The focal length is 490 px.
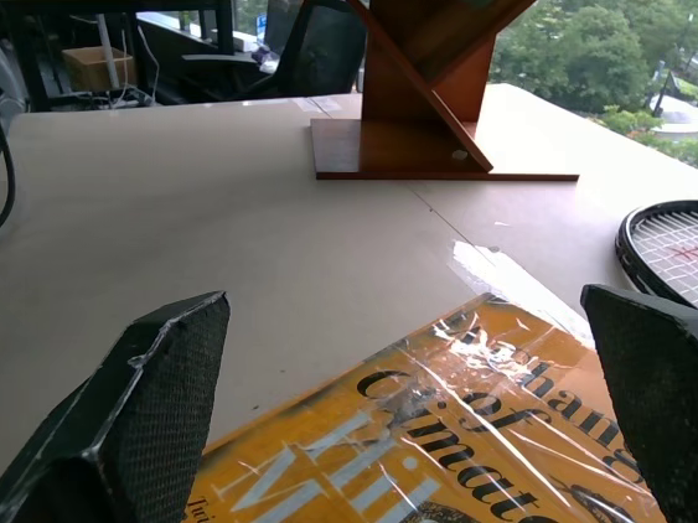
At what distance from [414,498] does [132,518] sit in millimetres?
171

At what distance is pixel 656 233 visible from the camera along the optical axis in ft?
1.414

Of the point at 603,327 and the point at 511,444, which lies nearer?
the point at 603,327

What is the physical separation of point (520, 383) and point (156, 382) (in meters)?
0.235

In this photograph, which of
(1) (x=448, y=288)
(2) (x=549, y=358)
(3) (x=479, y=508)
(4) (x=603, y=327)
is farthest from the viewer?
(1) (x=448, y=288)

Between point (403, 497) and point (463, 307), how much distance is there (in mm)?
150

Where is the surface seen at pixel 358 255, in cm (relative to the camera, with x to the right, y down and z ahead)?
(0.8, -0.5, 39.0)

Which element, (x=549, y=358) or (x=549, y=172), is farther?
(x=549, y=172)

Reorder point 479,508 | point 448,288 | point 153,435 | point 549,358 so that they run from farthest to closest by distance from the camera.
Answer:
point 448,288
point 549,358
point 479,508
point 153,435

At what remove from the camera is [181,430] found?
0.253 feet

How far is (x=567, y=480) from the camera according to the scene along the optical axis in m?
0.216

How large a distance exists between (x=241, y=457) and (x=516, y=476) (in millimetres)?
125

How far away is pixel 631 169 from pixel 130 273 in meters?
0.558

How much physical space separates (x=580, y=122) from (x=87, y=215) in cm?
65.5

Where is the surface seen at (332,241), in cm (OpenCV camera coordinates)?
(-1.3, -1.7, 40.6)

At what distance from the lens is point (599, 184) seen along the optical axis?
20.84 inches

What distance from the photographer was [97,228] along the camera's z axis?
402 mm

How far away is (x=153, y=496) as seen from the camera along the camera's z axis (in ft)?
0.221

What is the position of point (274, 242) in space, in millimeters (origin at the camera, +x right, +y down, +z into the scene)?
(-60, -16, 398)

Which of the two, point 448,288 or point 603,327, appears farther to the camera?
point 448,288

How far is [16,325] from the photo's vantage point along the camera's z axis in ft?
1.004

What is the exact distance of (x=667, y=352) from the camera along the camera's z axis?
0.073 metres

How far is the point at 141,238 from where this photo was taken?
1.291 feet
